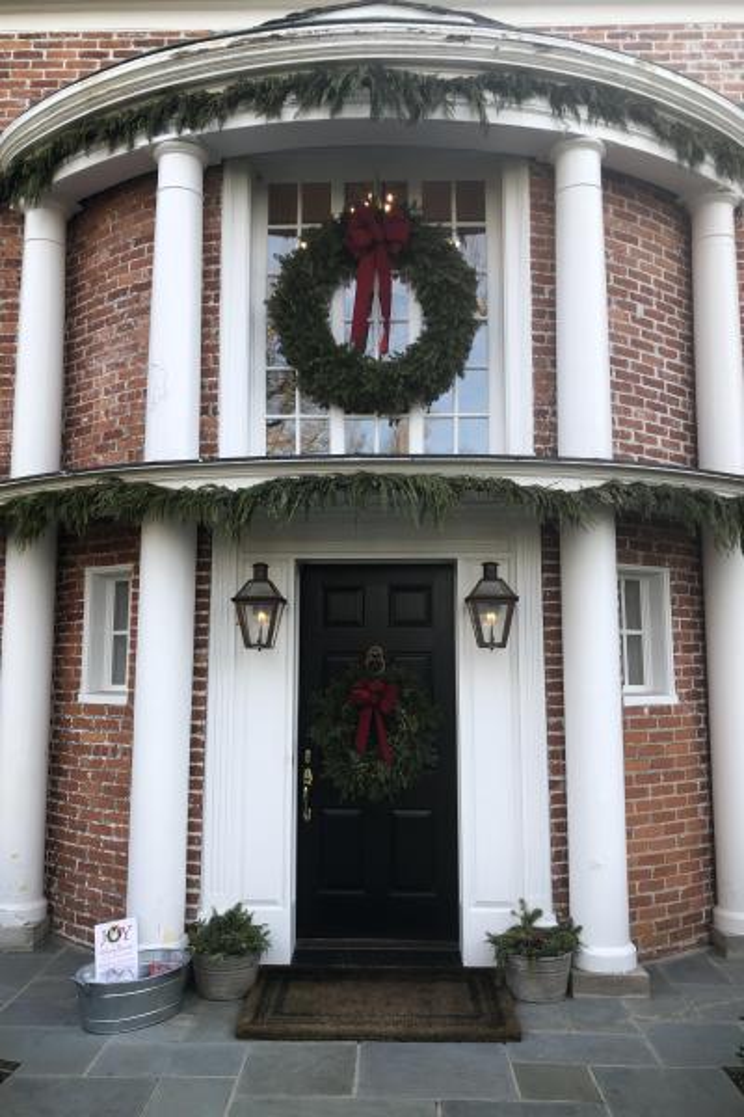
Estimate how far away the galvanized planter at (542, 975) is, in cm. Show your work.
Edge pixels: (505, 978), (570, 978)
Physical span ~ 37.2 cm
Span in the image = 570 - 505 = 65 px
Focal length ~ 880 px
Distance from the camera = focal length * physical span / span in the image = 880 * 37.2 / 65 = 503.6 cm
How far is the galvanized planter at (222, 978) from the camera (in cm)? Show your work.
Edge pixels: (192, 971), (257, 971)
Physical span ~ 37.8 cm
Span in the image = 257 - 192 = 65 px
Distance from the camera = focal length * physical span / span in the image = 880 * 37.8 / 65 = 511.8 cm
